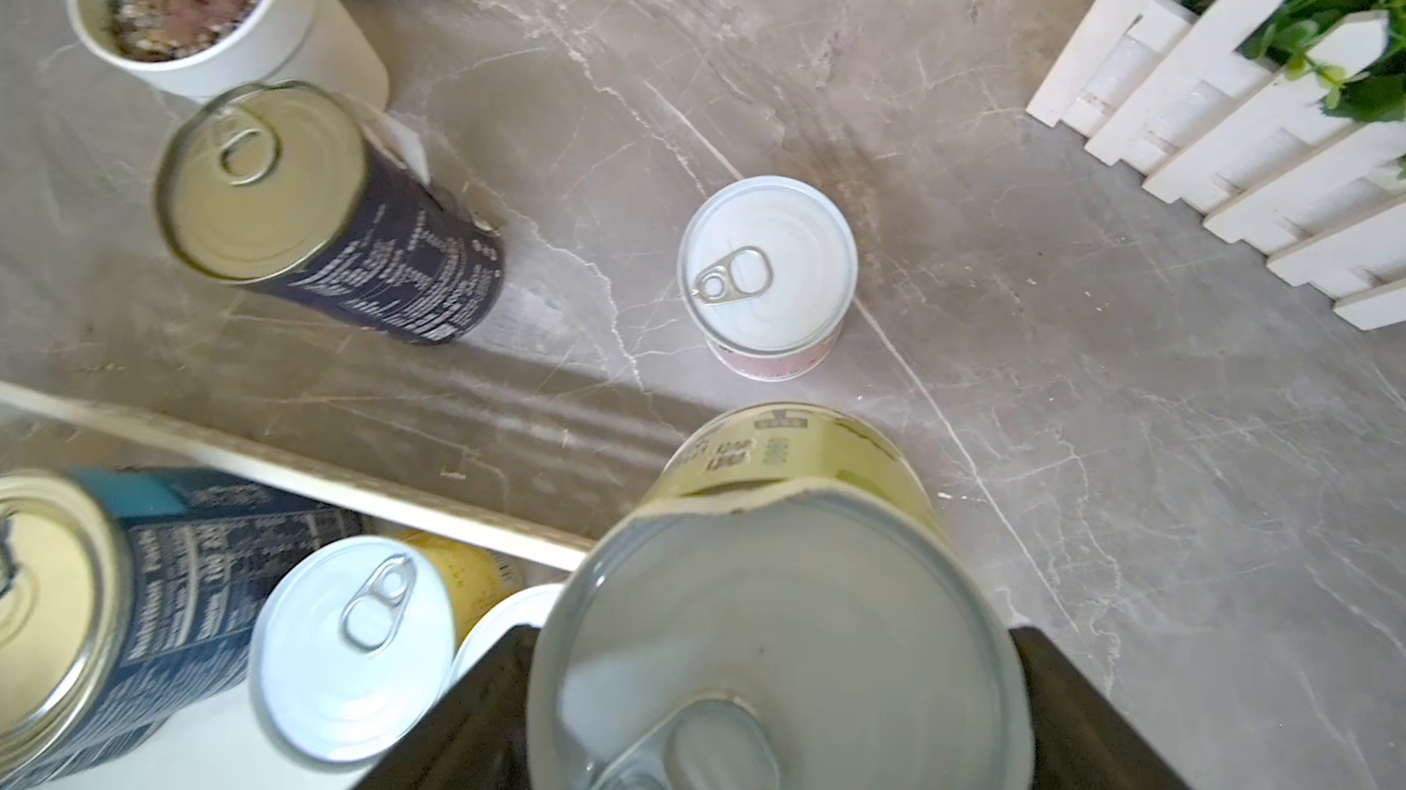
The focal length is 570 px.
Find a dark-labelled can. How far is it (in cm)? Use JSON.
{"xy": [289, 210], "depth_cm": 20.4}
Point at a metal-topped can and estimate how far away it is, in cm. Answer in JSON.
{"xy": [766, 249], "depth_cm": 24.7}
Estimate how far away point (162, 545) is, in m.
0.183
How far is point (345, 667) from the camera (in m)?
0.211
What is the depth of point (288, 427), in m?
0.293
